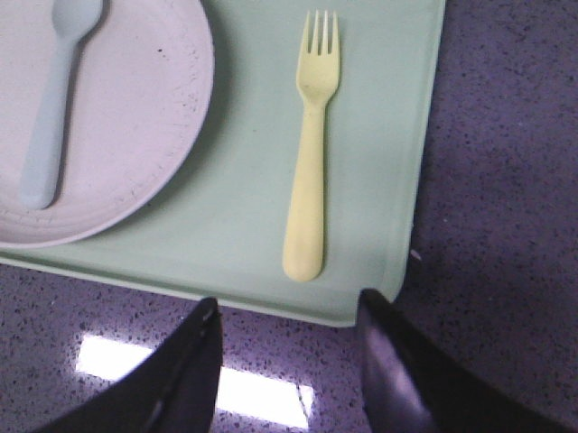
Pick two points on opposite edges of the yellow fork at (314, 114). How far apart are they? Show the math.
Physical size: about 15.7 cm
Opposite edges: (302, 281), (321, 24)
Apparent size = sqrt((321 - 302)^2 + (281 - 24)^2) = 258 px
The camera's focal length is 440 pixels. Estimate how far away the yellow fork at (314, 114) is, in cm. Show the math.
Distance from the camera = focal length * physical size / apparent size = 440 * 15.7 / 258 = 26.8 cm
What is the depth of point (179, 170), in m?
0.266
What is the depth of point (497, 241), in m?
0.246
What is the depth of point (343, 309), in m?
0.238
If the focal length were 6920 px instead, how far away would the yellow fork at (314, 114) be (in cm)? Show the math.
Distance from the camera = focal length * physical size / apparent size = 6920 * 15.7 / 258 = 421.1 cm
